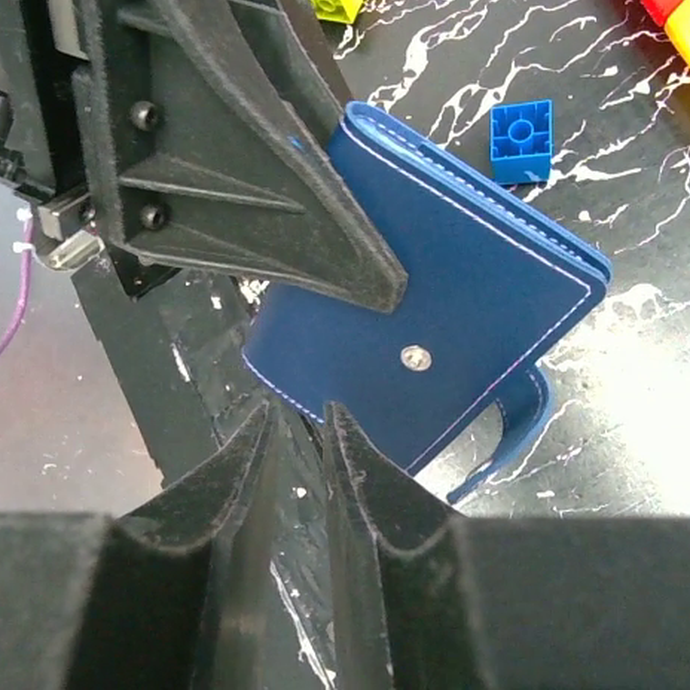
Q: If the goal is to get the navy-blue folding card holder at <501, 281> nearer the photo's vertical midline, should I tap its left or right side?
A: right
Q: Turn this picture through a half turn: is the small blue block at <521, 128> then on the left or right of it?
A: left
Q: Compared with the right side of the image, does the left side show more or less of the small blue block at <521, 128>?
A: less
